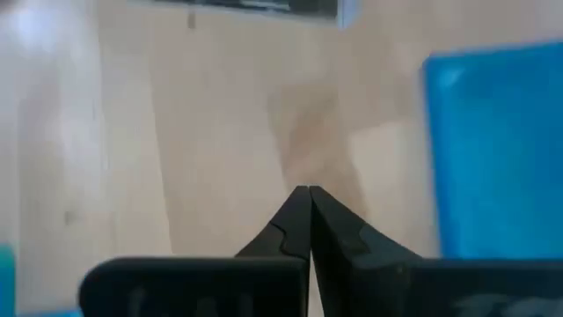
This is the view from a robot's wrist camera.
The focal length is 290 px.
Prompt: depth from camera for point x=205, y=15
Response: about 246 millimetres

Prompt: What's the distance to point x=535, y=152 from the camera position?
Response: about 165 millimetres

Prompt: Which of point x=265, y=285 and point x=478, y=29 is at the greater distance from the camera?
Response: point x=478, y=29

